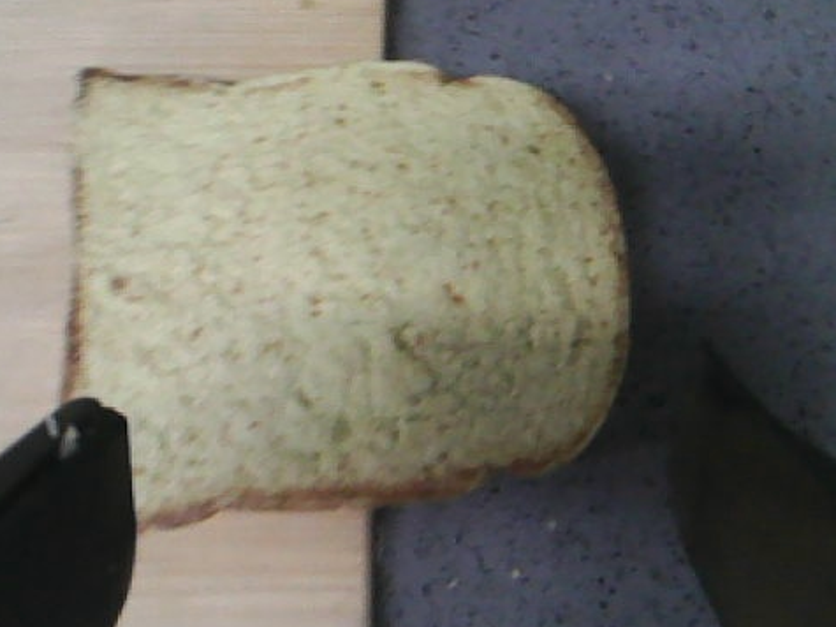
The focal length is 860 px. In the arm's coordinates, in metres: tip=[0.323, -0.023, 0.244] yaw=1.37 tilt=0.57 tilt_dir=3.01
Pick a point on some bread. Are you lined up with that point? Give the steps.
Bread: pixel (352, 289)
Spot straight below the gripper: (419, 432)
Offset right in the picture ≈ -0.017 m
Offset up in the picture ≈ 0.036 m
Picture right, in the arm's axes = (cos(yaw), sin(yaw)) = (cos(1.37), sin(1.37)) = (0.199, 0.980)
Picture up, in the arm's axes = (-sin(yaw), cos(yaw)) = (-0.980, 0.199)
Move = offset right * picture right + offset up * picture up = -0.017 * (0.199, 0.980) + 0.036 * (-0.980, 0.199) = (-0.039, -0.009) m
New position = tip + move = (0.323, -0.023) + (-0.039, -0.009) = (0.284, -0.032) m
Distance to move = sqrt((-0.039)^2 + (-0.009)^2) = 0.040 m
Lined up (within 0.02 m)? 0.040 >= 0.02, so no
